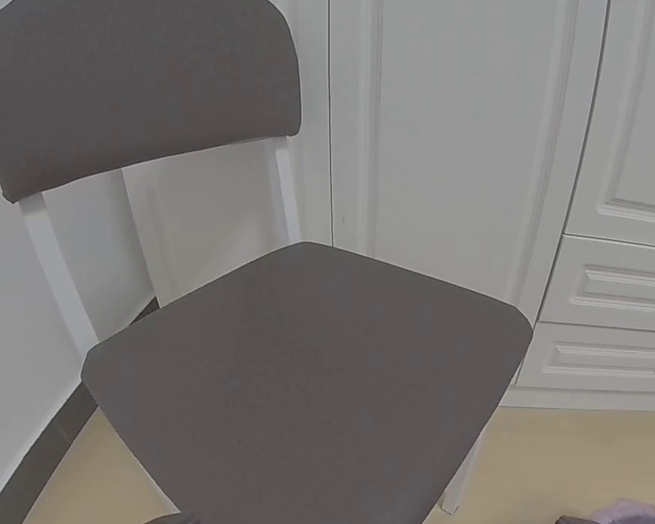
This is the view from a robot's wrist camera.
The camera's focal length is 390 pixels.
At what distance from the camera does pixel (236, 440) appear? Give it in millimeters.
271 millimeters
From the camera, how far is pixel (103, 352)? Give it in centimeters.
38 centimeters
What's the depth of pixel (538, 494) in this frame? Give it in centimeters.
60 centimeters
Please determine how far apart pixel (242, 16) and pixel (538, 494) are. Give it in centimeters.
92 centimeters
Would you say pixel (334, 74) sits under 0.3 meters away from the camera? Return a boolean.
false
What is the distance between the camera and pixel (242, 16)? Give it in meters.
0.45 meters
